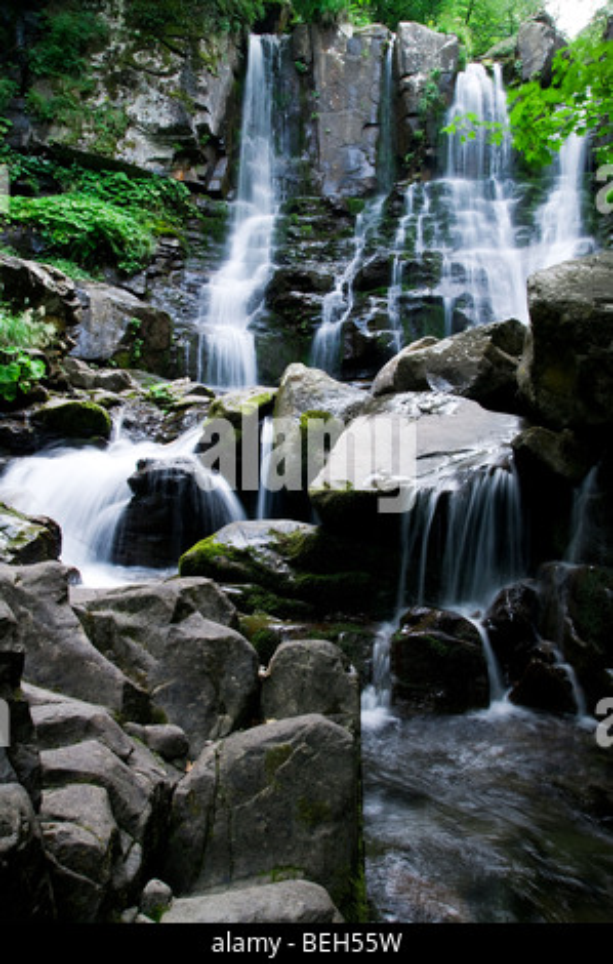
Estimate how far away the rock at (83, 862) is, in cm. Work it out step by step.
Edge pixels: (72, 784), (97, 921)
True size ≈ 37.3 cm
Size in the image = √((97 − 72)² + (921 − 784)²) = 139 px
Focal length ≈ 630 px
Depth = focal length × true size / size in the image = 630 × 37.3 / 139 = 169.1 cm
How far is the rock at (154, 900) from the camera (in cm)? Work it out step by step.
Edge pixels: (164, 882), (145, 917)
True size ≈ 11.5 cm
Size in the image = √((164 − 145)² + (917 − 882)²) = 40 px
Depth = focal length × true size / size in the image = 630 × 11.5 / 40 = 181.1 cm
